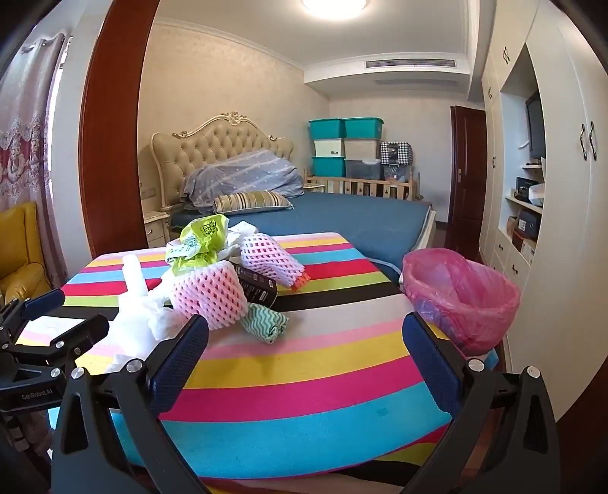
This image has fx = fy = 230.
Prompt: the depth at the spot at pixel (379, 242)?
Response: The depth is 102.7 cm.

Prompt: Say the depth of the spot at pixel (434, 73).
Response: Maybe 224.4 cm.

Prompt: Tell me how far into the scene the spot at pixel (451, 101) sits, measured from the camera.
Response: Around 278.7 cm.

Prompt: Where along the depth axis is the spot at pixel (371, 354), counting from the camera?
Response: 25.5 cm from the camera.

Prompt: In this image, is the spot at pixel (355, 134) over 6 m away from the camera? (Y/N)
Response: N

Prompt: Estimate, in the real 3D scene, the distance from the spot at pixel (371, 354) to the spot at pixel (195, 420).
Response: Roughly 21.0 cm.

